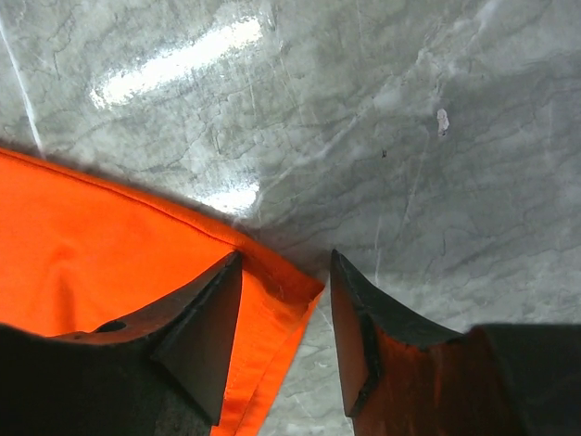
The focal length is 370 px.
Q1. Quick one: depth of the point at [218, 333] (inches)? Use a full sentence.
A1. In this image, the depth of the point at [218, 333] is roughly 4.2 inches.

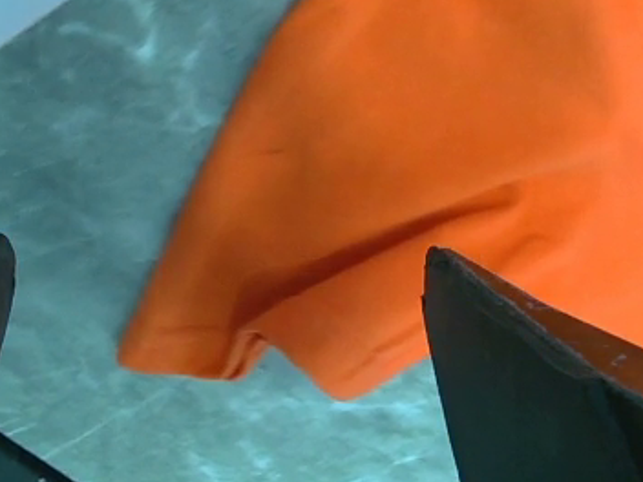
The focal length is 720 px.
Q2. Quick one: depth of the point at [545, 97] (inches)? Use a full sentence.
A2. In this image, the depth of the point at [545, 97] is roughly 8.5 inches.

